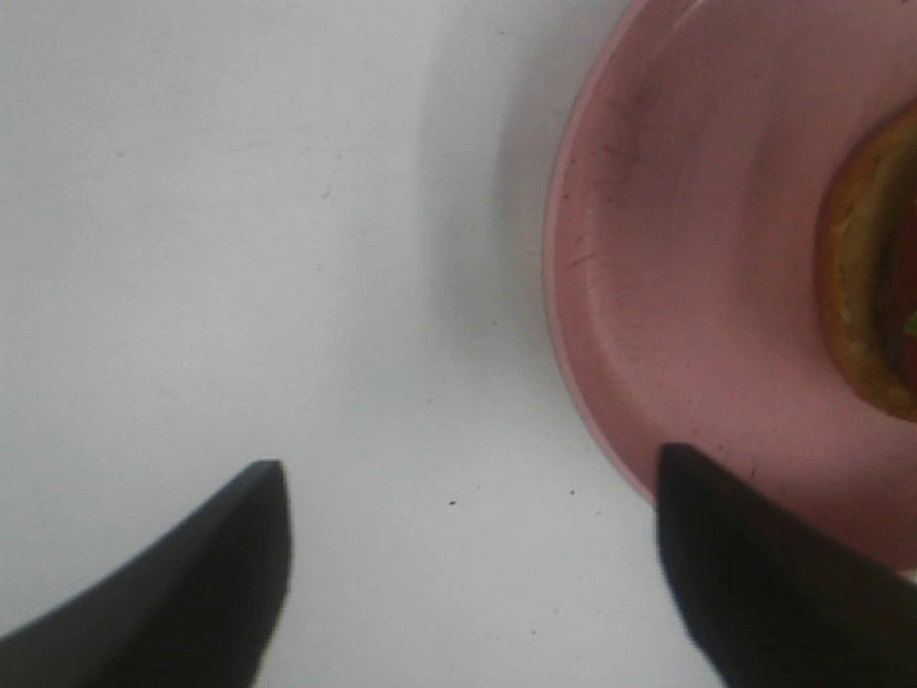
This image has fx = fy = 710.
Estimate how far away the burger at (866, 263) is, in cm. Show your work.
True size ~ 7.8 cm
Edges: (866, 136), (866, 400)
Size in the image = 400 - 136 = 264 px
Depth = focal length * true size / size in the image = 710 * 7.8 / 264 = 21.0 cm
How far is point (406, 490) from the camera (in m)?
0.237
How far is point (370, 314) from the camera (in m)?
0.224
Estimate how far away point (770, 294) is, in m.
0.228
